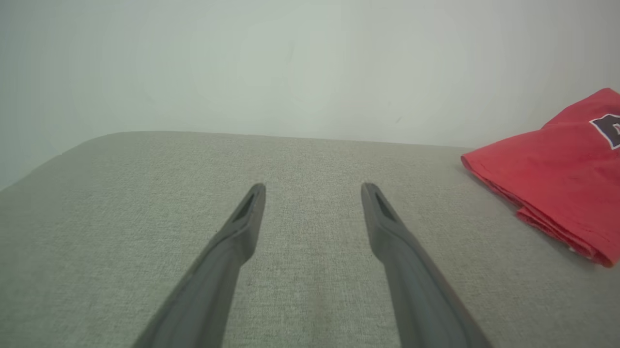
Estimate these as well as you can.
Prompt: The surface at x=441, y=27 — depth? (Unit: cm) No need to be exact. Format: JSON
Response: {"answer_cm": 48}

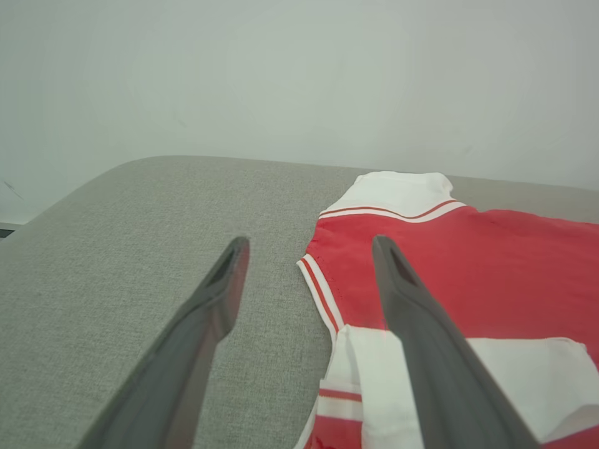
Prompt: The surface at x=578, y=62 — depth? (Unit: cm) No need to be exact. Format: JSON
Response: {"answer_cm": 52}

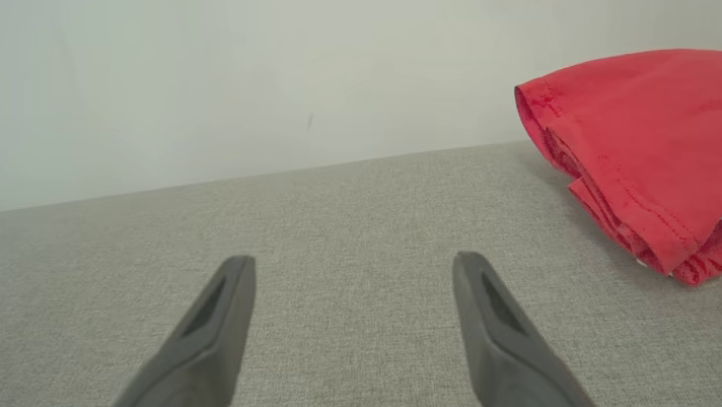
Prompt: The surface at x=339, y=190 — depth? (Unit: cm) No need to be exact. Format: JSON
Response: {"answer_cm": 41}

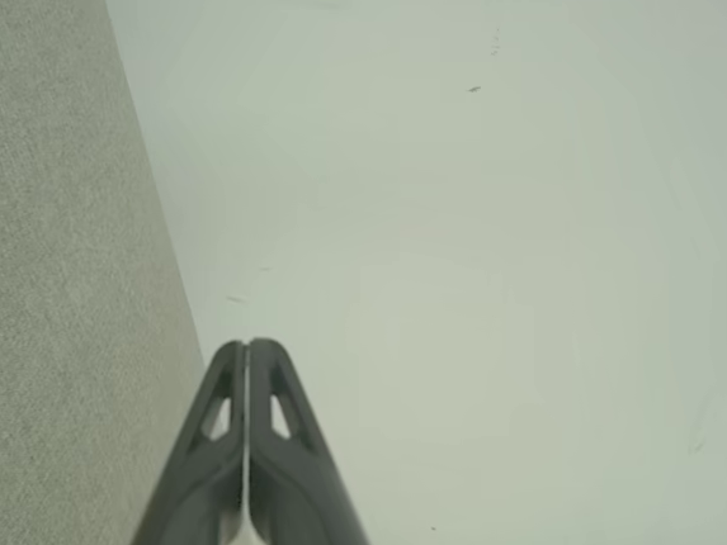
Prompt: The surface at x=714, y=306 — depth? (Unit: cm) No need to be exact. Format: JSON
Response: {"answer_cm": 60}

